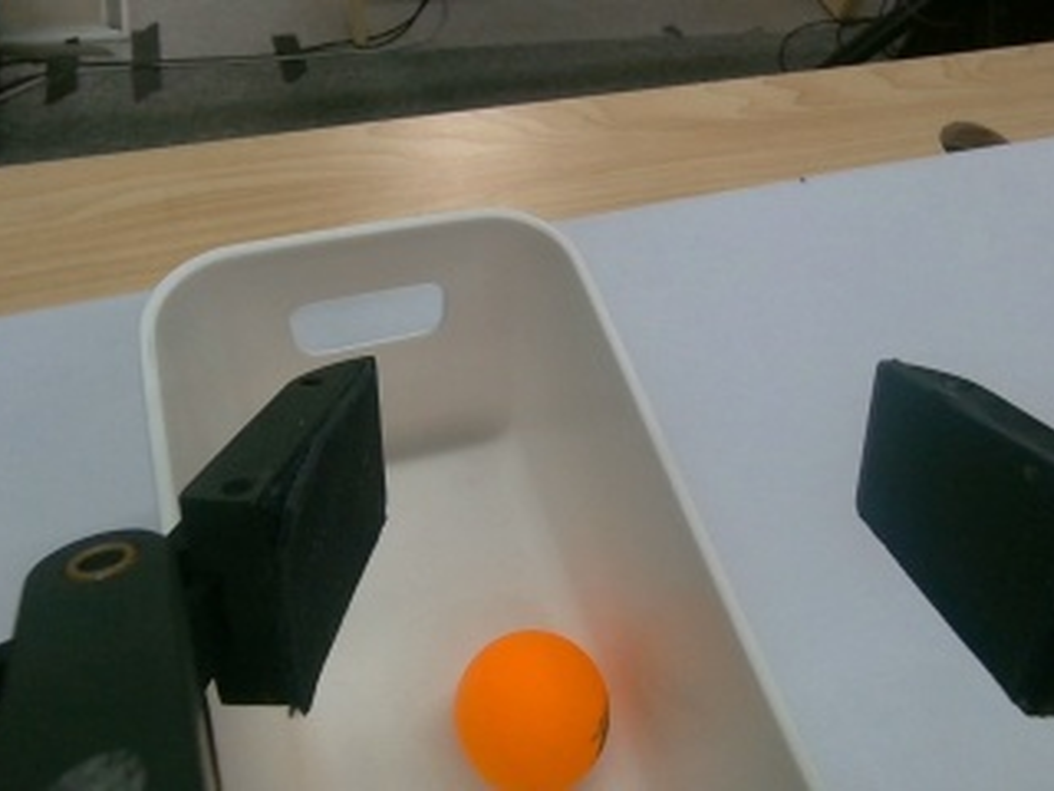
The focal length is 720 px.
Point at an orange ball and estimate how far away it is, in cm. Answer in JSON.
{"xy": [531, 690], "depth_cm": 19.8}
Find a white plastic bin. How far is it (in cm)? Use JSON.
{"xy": [541, 535], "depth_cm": 24.1}
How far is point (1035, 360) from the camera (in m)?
0.311
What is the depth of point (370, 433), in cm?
9.5
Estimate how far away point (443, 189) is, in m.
0.347
